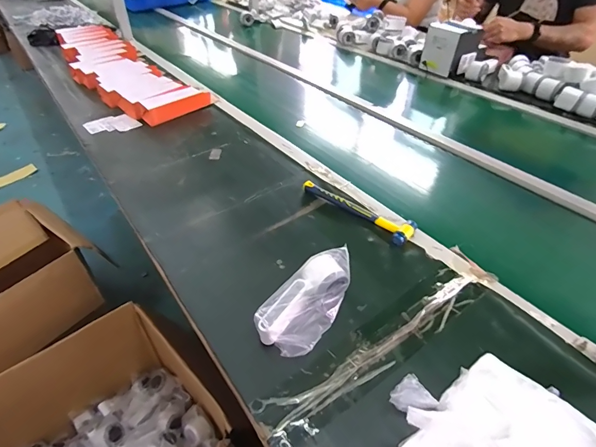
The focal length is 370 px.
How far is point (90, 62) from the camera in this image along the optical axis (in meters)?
1.239

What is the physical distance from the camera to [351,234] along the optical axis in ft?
2.280

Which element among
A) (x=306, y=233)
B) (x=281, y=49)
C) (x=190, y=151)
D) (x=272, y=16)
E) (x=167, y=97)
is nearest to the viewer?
(x=306, y=233)

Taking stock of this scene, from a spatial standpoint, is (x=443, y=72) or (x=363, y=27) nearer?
(x=443, y=72)

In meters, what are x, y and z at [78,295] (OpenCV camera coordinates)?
(-0.669, 0.220, 1.067)

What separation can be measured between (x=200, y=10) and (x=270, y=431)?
7.864 ft

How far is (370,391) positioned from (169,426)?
68.9cm

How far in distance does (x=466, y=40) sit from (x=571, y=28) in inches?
18.34

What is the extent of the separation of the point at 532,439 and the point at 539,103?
1.057 meters

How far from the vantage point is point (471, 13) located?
57.29 inches

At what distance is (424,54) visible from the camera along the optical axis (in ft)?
4.274

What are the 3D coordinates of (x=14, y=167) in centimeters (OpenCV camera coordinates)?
(-182.6, -36.4, 222.4)

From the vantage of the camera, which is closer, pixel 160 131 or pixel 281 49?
pixel 160 131

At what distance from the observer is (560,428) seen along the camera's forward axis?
40.2 cm

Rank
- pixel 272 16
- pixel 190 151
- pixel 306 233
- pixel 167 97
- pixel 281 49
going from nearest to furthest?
pixel 306 233
pixel 190 151
pixel 167 97
pixel 272 16
pixel 281 49

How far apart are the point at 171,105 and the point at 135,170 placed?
0.289 meters

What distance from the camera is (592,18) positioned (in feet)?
4.485

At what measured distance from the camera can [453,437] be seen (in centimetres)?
38.4

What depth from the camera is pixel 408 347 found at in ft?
1.727

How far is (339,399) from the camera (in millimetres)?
469

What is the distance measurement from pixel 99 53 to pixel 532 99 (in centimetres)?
149.4

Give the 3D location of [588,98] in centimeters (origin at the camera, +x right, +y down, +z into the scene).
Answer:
(77.5, -33.7, 104.8)

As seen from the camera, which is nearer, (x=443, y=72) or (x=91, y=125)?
(x=91, y=125)
